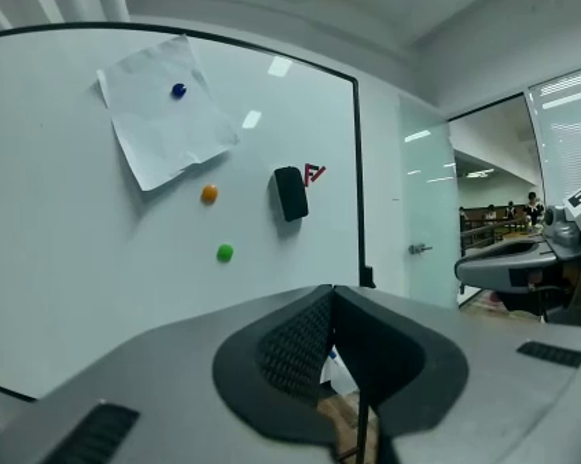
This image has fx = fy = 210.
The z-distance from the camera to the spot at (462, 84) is 1369 mm.
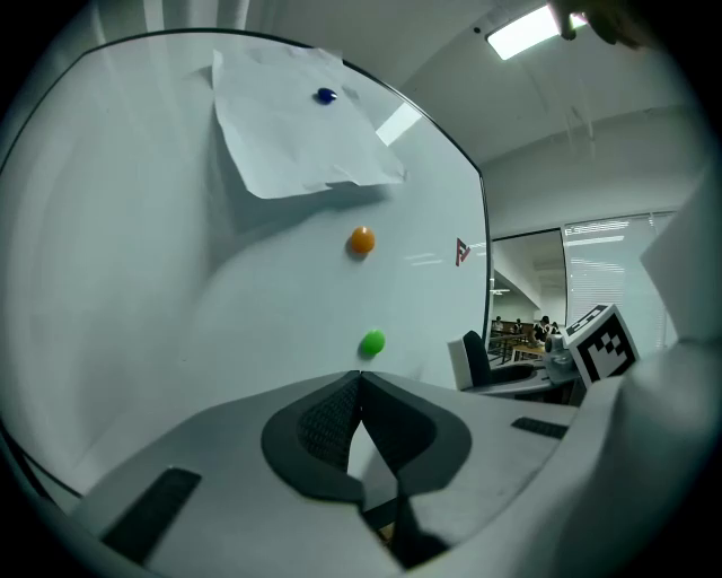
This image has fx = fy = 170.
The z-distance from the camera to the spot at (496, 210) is 1837 mm.
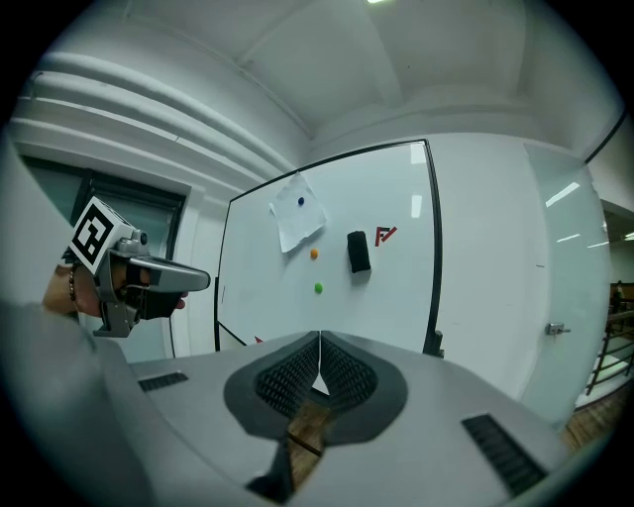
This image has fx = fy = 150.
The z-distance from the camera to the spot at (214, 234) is 1073 mm.
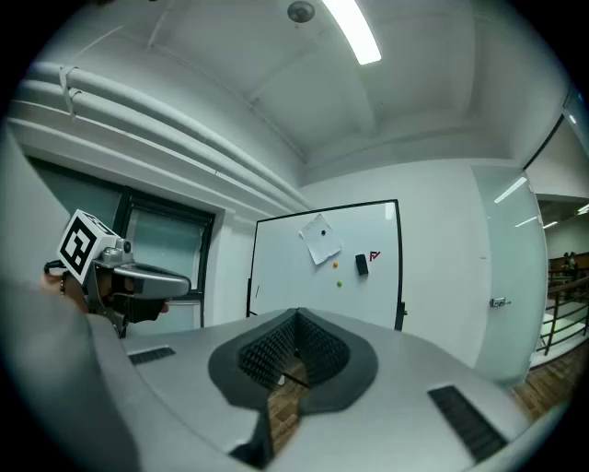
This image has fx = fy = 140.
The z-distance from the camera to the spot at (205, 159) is 853 mm.
